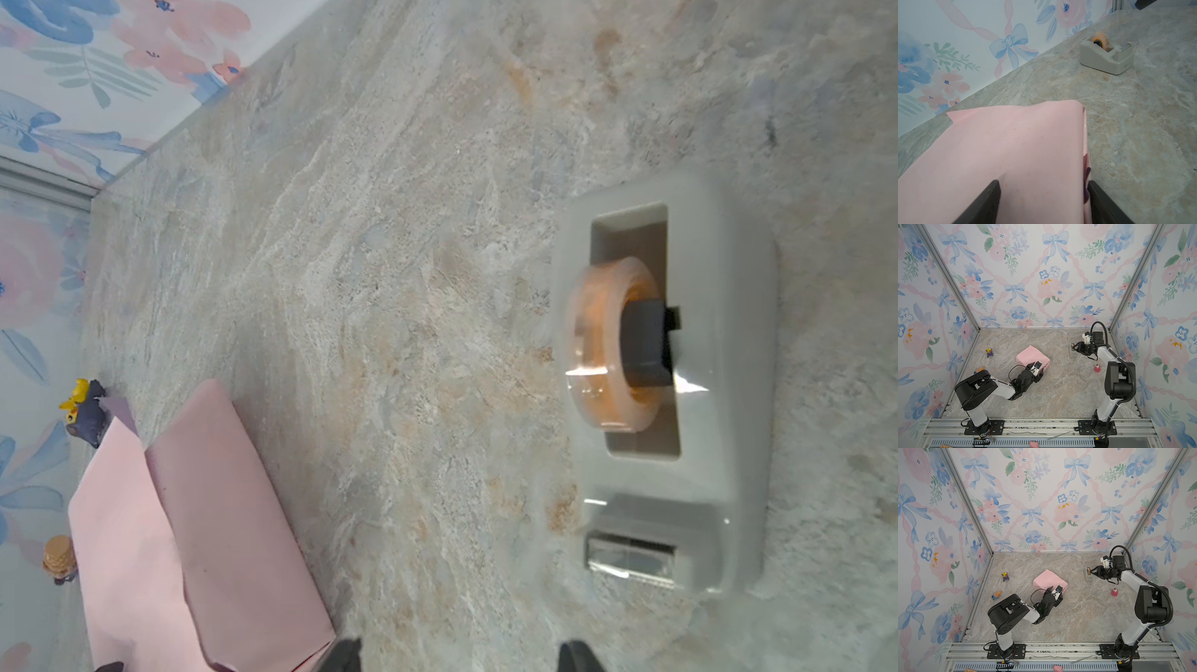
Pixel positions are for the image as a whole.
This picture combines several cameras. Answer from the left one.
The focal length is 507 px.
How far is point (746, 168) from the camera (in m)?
0.17
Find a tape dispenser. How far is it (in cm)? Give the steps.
Pixel: (666, 383)
Endpoints: (665, 175), (665, 586)
Size in pixels = 586 - 175 = 411 px
Real size ≈ 10.6 cm
Distance = focal length × real size / size in pixels = 507 × 10.6 / 411 = 13.1 cm
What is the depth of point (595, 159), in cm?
21.1
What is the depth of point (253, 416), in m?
0.37
